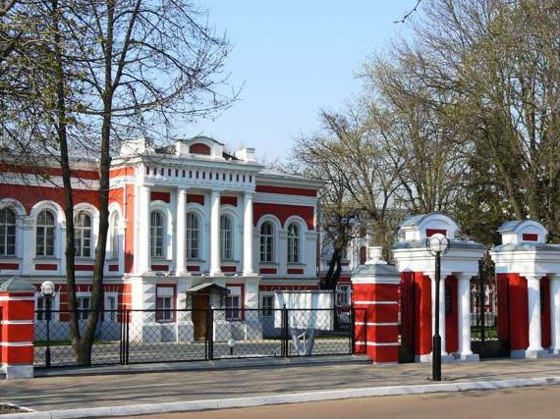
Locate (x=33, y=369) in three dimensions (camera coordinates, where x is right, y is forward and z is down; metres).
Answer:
(-5.18, 18.63, 3.37)

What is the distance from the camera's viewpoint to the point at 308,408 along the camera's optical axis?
15504 mm

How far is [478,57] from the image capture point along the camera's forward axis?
31334mm

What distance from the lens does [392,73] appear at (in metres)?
39.0

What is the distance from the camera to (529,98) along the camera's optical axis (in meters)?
31.5

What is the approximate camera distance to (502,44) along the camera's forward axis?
100 ft

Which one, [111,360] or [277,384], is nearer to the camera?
[277,384]

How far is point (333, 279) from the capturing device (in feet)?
178

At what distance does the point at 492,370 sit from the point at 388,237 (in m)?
21.0

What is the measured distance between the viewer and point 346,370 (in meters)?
21.4

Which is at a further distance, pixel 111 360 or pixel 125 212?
pixel 125 212

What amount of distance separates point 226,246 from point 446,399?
1107 inches

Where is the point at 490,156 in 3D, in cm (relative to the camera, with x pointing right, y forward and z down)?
(784, 3315, -197)

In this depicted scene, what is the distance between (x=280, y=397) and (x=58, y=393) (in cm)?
408

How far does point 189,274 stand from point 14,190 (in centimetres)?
879

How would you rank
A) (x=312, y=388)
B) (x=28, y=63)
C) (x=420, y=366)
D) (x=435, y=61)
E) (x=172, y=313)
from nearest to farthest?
(x=28, y=63)
(x=312, y=388)
(x=420, y=366)
(x=435, y=61)
(x=172, y=313)

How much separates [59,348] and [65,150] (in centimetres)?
792

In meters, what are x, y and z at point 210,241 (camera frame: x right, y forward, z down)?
(-3.35, 42.93, 1.57)

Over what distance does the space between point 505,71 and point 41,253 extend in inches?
864

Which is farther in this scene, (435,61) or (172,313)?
(172,313)

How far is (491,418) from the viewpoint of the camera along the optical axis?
14.0m

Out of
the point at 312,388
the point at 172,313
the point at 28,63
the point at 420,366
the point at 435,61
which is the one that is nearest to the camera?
the point at 28,63

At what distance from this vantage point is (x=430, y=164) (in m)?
40.1
